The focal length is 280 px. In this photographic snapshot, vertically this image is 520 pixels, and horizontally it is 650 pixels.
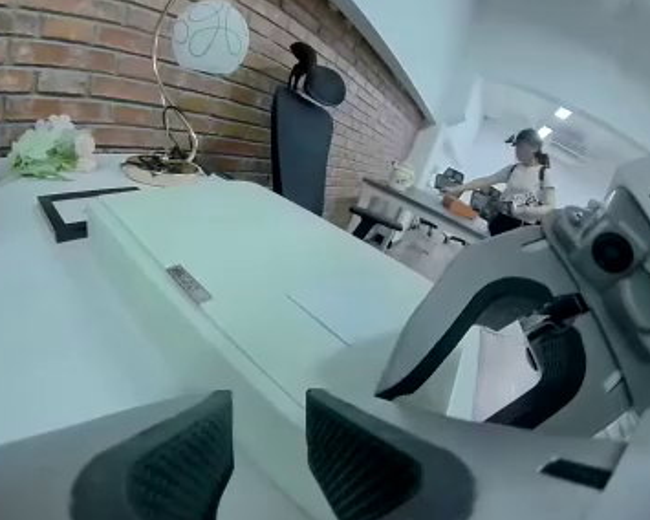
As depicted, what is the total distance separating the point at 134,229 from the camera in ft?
0.586

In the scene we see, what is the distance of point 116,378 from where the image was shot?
13.2cm

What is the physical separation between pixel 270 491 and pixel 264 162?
1076 mm

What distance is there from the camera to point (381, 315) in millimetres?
188

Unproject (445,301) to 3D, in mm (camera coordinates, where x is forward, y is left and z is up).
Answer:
(124, -55, -19)

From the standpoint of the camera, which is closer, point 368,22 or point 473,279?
point 473,279

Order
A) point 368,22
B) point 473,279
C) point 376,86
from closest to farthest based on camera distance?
point 473,279
point 368,22
point 376,86

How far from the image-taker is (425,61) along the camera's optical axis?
5.224 ft

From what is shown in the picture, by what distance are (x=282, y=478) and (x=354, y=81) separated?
1545mm

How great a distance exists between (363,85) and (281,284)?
154.3 cm

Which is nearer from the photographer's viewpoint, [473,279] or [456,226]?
[473,279]

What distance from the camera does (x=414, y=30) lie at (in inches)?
49.46

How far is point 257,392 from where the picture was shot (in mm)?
122

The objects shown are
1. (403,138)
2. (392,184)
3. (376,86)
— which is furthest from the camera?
(403,138)

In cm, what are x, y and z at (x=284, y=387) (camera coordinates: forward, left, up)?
(12.5, 1.8, -6.2)

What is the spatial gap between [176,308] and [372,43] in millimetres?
1480

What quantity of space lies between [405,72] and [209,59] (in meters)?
1.467

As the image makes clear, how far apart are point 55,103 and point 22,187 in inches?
11.23

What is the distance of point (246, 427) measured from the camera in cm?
12.9

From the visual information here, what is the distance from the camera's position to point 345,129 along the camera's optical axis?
1.437m

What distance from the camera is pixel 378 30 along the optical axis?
0.992 metres

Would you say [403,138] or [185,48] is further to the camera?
[403,138]

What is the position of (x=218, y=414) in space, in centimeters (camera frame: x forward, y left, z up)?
(8.8, 3.7, -5.8)
